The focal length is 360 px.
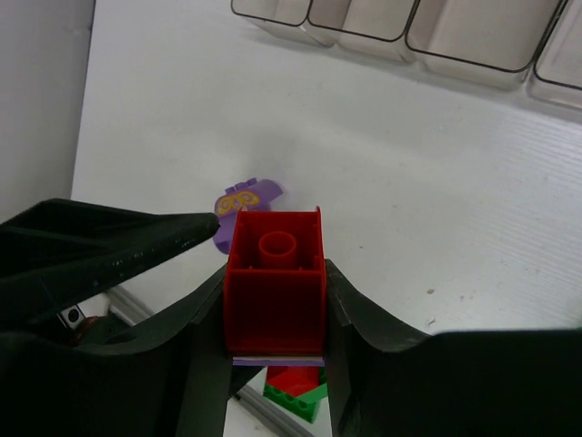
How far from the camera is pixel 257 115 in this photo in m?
0.369

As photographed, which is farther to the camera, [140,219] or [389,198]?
[389,198]

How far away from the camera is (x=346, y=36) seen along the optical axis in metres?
0.261

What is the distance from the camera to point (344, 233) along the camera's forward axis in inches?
13.30

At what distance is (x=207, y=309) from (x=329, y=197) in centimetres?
25.8

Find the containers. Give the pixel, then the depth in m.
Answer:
(454, 28), 0.271 m

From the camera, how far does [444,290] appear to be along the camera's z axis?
0.300 m

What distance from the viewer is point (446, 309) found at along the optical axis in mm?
300

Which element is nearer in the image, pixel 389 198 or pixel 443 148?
pixel 443 148

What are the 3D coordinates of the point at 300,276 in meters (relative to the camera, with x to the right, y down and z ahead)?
(0.003, 0.018, 0.117)

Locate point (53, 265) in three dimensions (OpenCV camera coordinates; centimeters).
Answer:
(-9.5, 1.8, 14.1)

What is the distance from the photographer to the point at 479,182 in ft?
0.907

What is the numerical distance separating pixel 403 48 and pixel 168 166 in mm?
309

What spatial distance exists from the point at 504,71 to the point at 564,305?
0.564 ft

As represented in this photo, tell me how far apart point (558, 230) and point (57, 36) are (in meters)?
0.668

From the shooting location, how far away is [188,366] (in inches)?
2.89

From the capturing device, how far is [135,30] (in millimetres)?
442

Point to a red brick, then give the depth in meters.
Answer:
[275,274], 0.118 meters

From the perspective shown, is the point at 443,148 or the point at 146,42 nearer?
the point at 443,148
